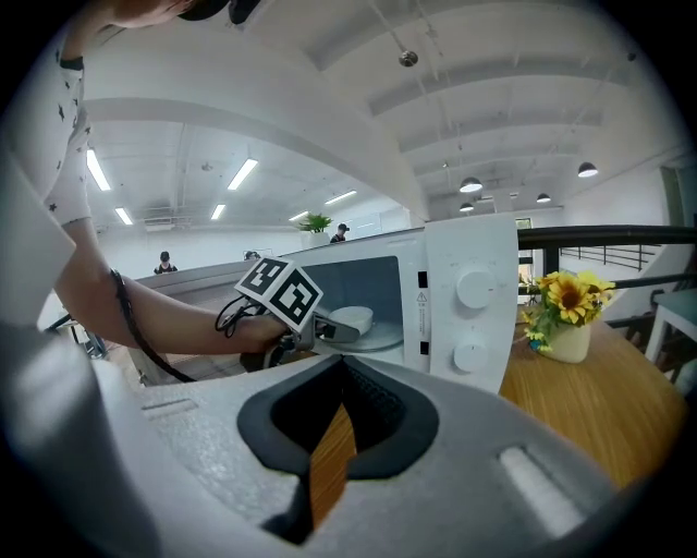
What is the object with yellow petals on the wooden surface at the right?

It is an arrangement of yellow flowers in a pale pot.

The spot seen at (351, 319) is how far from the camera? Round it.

0.3 m

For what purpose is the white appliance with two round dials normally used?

It is normally used for heating or cooking food.

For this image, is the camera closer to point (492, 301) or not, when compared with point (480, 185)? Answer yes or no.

yes

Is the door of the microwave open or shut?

It is open.

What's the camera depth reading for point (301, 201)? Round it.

5.1 m

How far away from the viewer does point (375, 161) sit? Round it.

2.4 m

